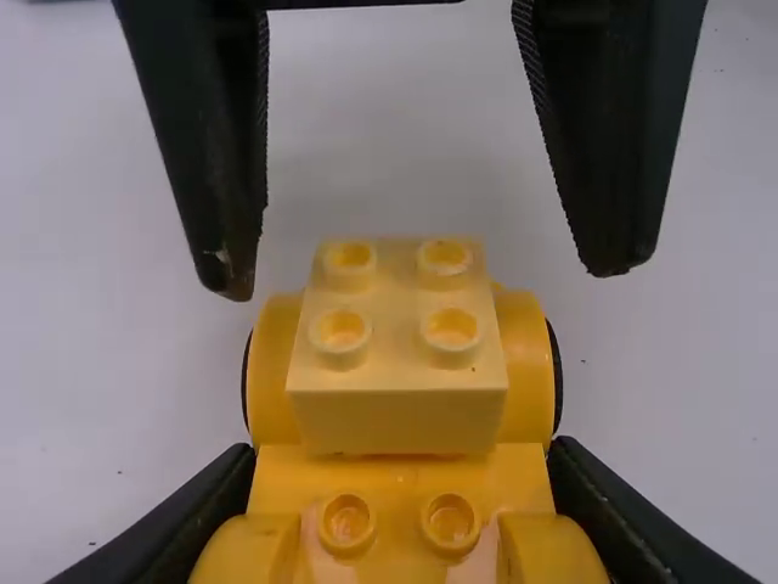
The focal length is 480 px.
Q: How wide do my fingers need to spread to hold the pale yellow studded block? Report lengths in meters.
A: 0.033 m.
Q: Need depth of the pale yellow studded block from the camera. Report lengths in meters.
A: 0.072 m.
